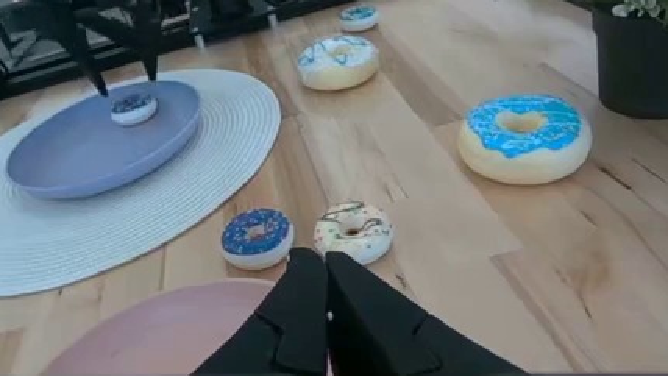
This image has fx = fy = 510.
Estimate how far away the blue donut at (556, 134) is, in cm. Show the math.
Actual span ≈ 6.5 cm
Opposite edges: (475, 133), (578, 115)
Span in pixels = √((578 − 475)² + (133 − 115)²) = 105 px
Distance = focal length × actual span / span in pixels = 510 × 6.5 / 105 = 31.6 cm
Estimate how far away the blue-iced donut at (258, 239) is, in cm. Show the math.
Actual span ≈ 4.6 cm
Opposite edges: (222, 239), (292, 239)
Span in pixels = 292 − 222 = 70 px
Distance = focal length × actual span / span in pixels = 510 × 4.6 / 70 = 33.5 cm
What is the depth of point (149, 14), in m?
0.495
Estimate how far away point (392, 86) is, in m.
0.482
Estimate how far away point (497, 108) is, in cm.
35.9
